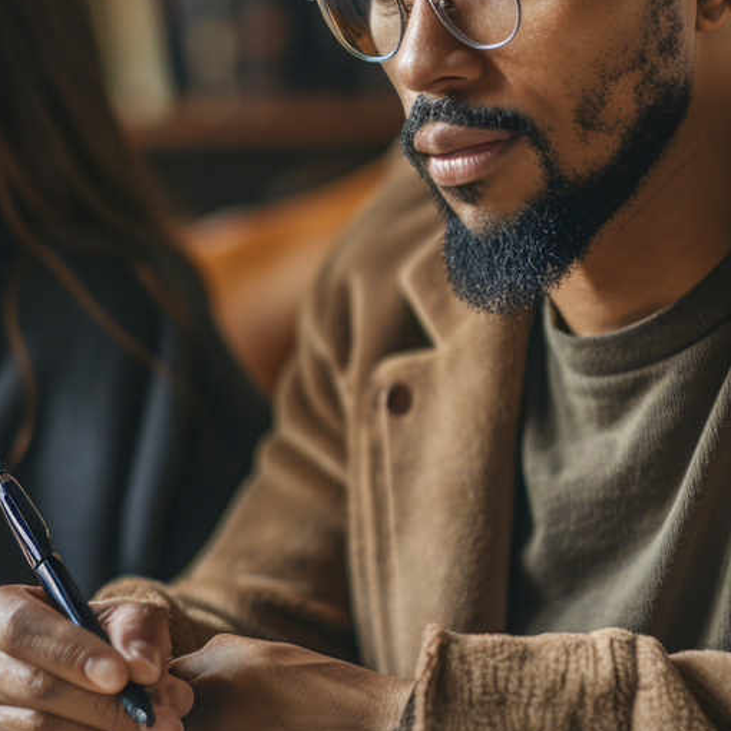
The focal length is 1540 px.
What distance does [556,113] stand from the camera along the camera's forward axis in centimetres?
101

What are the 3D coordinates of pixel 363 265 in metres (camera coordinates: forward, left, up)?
(1.35, 0.00, 0.09)

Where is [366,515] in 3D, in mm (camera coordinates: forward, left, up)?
(1253, 0, -120)

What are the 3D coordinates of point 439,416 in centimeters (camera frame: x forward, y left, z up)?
(122, -6, -4)

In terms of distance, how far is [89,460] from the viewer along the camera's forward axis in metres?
1.55

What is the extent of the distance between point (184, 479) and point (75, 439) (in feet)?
0.39

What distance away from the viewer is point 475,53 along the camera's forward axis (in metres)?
1.00

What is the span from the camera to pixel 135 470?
5.12ft

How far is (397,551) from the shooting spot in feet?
3.99

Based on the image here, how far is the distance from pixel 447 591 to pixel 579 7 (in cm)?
44

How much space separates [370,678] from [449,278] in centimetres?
37

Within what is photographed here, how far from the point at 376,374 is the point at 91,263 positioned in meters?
0.45

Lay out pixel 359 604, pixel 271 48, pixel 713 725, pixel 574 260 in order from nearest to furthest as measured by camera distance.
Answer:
pixel 713 725
pixel 574 260
pixel 359 604
pixel 271 48

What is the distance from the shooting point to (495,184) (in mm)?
1034

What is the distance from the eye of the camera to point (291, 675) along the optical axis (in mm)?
931

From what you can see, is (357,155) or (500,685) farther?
(357,155)

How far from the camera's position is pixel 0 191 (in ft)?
5.20

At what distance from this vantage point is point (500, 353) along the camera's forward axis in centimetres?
122

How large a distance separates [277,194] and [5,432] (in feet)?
4.25

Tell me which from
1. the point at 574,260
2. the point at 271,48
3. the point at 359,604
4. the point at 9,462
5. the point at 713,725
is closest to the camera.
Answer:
the point at 713,725

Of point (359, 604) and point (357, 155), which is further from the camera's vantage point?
point (357, 155)

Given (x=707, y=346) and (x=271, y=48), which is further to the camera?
(x=271, y=48)

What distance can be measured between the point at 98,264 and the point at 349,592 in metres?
0.50
